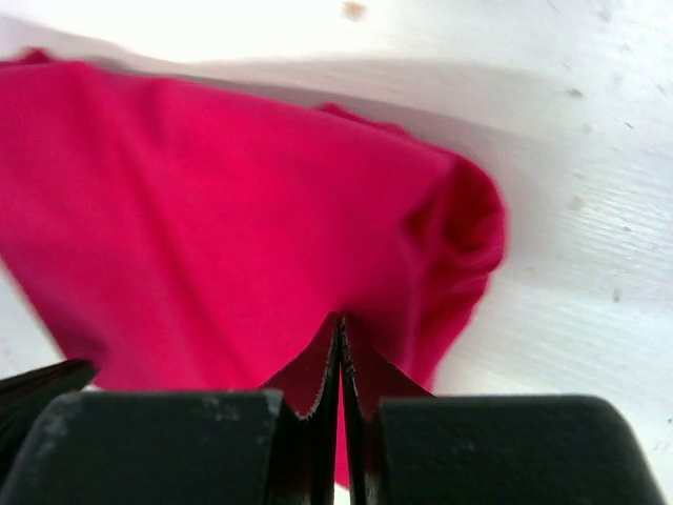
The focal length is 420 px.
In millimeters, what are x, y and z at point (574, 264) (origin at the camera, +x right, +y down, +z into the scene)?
(79, 2, 142)

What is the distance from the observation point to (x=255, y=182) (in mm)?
150

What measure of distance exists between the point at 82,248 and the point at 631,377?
9.67 inches

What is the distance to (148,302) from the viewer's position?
19.8cm

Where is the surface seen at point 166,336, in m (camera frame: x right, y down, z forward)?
(-0.089, 0.038, 0.205)

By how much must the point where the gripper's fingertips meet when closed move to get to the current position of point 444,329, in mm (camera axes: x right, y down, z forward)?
(39, 9, 9)

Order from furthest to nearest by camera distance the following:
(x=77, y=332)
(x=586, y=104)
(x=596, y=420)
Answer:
1. (x=77, y=332)
2. (x=586, y=104)
3. (x=596, y=420)

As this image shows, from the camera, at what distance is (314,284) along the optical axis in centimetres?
15.8

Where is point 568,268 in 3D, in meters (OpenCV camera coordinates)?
(0.078, 0.003, 0.143)

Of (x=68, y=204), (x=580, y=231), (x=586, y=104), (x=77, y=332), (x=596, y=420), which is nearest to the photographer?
(x=596, y=420)

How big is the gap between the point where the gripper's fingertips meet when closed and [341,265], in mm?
16

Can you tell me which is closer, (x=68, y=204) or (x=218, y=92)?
(x=218, y=92)

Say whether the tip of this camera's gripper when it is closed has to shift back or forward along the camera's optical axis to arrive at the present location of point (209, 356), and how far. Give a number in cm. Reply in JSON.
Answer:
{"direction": "forward", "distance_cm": 5.1}

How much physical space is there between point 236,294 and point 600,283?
14.0 centimetres

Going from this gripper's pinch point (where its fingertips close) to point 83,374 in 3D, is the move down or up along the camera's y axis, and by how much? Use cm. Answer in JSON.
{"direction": "down", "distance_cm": 4.7}

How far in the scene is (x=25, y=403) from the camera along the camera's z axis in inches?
8.19

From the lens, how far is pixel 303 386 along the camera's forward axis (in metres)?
0.082

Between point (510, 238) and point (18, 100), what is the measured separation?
0.666 feet

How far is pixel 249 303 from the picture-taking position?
0.579ft

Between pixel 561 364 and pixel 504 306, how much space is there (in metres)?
0.036

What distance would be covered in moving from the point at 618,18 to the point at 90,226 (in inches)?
8.28

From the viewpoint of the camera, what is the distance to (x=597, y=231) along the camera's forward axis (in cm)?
13.3

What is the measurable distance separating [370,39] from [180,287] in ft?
0.430

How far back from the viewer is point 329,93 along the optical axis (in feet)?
0.458

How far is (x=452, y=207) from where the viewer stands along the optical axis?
0.136m

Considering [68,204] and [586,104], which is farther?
[68,204]
